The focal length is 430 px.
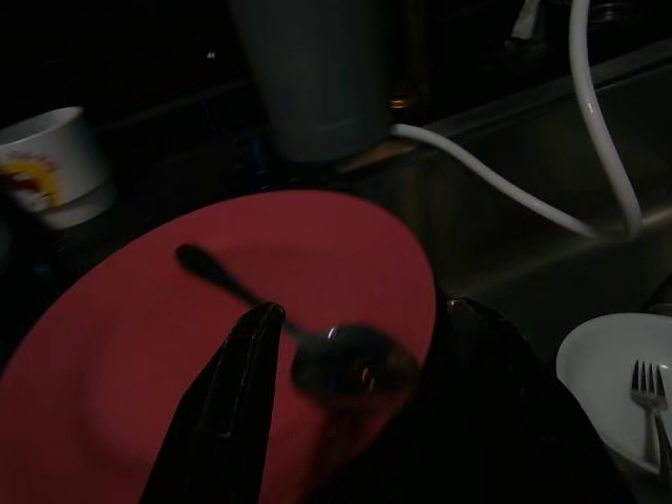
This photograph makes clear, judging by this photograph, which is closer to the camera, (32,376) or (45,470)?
(45,470)

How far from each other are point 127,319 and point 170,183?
0.199 meters

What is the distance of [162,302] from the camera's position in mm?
257

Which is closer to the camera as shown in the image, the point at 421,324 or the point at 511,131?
the point at 421,324

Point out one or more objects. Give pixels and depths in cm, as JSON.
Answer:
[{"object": "red plate", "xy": [127, 358], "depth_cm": 22.6}]

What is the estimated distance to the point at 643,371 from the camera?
14.92 inches

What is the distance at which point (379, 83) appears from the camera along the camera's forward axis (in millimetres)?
360

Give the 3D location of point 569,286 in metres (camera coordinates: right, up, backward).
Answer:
(0.262, -0.043, -0.482)

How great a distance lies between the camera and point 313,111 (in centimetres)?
34.9

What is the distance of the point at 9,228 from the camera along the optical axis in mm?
366

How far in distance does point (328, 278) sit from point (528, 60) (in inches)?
14.77

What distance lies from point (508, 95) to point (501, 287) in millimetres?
211

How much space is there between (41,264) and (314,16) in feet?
0.948

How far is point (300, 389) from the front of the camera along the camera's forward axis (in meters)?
0.173

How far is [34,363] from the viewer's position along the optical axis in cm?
21.9

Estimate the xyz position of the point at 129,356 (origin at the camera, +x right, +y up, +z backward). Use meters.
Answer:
(-0.113, -0.058, -0.227)

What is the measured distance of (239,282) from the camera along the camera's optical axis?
0.257 metres

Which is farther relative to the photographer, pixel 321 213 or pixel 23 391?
pixel 321 213
